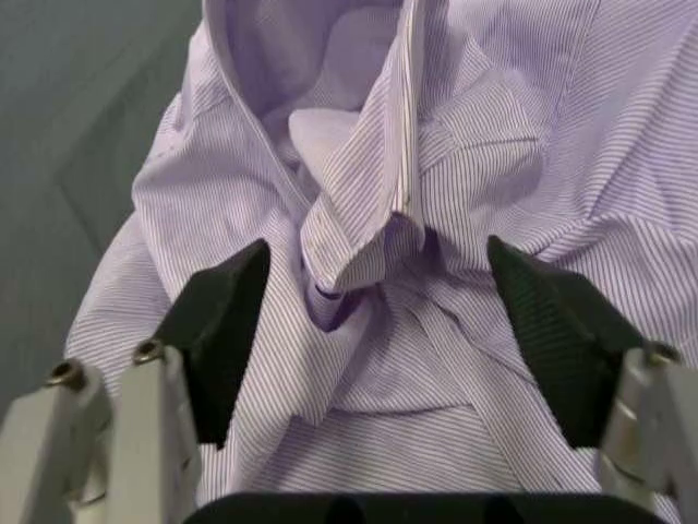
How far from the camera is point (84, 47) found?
0.45 meters

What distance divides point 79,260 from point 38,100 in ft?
0.72

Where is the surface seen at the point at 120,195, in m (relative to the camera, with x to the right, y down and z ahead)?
(-0.198, -0.044, 0.309)

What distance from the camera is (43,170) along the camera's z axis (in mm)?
330

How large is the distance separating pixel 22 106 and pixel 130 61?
0.379 ft

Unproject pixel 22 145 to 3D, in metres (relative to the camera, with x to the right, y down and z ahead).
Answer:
(-0.323, -0.088, 0.350)

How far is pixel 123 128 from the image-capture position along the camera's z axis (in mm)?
358

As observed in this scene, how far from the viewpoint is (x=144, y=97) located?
38.3 cm

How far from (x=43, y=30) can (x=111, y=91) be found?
193 mm

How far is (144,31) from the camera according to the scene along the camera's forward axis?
0.47 m

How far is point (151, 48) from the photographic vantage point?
0.44 metres

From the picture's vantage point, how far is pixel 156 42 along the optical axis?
0.45 metres

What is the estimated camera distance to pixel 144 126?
0.36 meters

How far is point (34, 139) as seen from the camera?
35.4cm

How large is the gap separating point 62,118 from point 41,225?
0.13 metres

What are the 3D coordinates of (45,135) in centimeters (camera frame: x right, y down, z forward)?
(-30.6, -9.7, 35.6)
